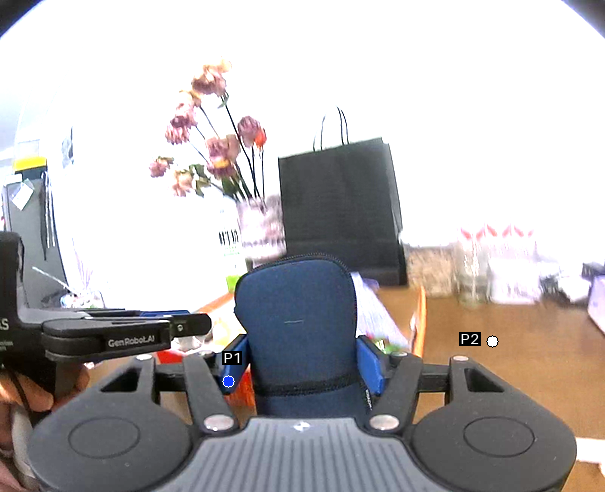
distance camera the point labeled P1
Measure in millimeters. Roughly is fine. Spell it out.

ninety millimetres

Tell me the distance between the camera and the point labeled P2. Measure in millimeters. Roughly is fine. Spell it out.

three hundred thirty-four millimetres

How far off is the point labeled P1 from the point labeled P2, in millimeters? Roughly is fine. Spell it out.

three hundred ninety-two millimetres

